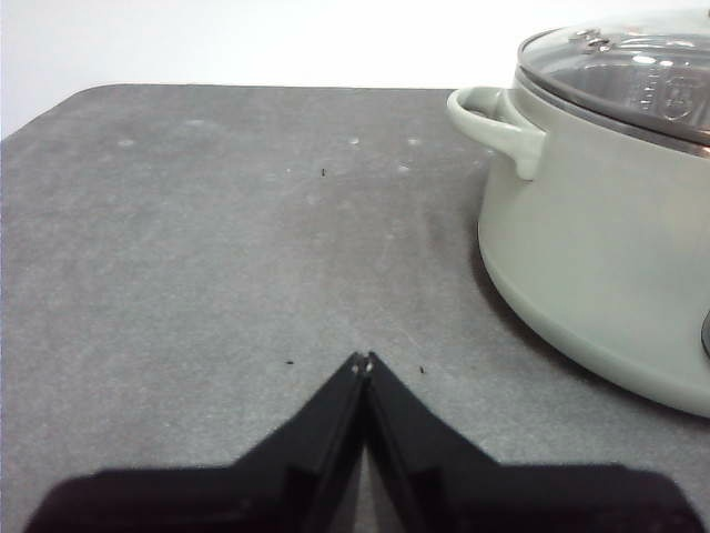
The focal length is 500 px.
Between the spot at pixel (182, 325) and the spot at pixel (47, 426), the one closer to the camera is the spot at pixel (47, 426).
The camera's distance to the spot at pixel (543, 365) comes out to 27.5cm.
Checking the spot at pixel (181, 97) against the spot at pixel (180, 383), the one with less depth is the spot at pixel (180, 383).
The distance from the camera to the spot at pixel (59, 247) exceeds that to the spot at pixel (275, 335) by 7.2cm.
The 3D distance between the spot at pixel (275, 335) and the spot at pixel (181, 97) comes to 48.9cm.
